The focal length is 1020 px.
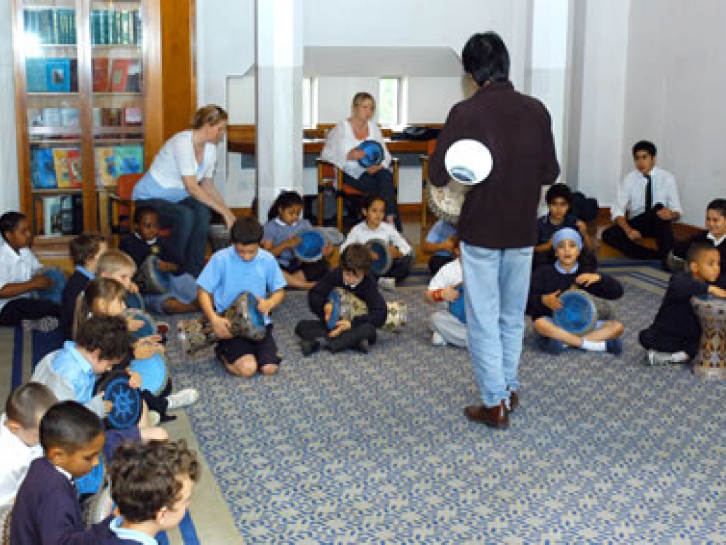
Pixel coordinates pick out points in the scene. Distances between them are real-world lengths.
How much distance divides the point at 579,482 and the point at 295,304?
3401 mm

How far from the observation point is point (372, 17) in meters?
10.5

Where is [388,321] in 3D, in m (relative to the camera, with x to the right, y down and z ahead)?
(0.15, 0.29, 6.09)

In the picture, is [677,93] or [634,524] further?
[677,93]

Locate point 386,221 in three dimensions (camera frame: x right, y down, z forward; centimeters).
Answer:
(18, -39, 789)

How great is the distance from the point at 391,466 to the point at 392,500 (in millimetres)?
342

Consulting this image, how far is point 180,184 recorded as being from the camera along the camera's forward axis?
7303 mm

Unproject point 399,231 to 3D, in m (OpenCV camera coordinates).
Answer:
(0.31, -0.34, 8.49)

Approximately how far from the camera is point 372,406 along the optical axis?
4.87 m

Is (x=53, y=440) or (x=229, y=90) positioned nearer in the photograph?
(x=53, y=440)

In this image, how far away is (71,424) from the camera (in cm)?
290

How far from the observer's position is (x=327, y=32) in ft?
34.4

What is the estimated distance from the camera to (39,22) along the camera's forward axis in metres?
8.47

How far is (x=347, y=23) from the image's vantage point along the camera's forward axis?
1048 centimetres

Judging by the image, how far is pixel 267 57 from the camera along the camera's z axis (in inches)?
319

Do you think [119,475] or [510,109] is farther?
[510,109]

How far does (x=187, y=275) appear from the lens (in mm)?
6886

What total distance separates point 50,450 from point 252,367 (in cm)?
243

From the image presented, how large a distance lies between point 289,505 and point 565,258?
2.79 metres

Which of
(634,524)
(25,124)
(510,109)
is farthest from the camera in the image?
(25,124)

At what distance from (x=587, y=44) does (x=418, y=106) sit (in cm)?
216

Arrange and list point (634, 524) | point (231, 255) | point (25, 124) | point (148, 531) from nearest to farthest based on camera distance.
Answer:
point (148, 531), point (634, 524), point (231, 255), point (25, 124)

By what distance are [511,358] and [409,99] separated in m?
7.42
